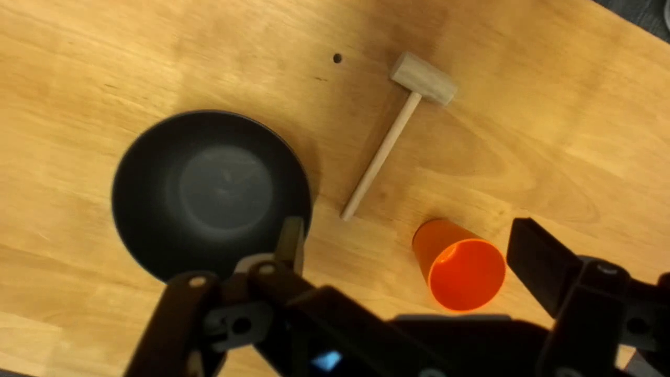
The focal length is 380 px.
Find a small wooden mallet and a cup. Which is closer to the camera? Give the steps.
Small wooden mallet: at (429, 82), depth ≈ 37.0 cm
Cup: at (461, 261), depth ≈ 42.4 cm
Depths: 37.0 < 42.4
Closer: small wooden mallet
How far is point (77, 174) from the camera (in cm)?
38.6
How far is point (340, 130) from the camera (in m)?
0.398
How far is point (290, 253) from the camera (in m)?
0.127
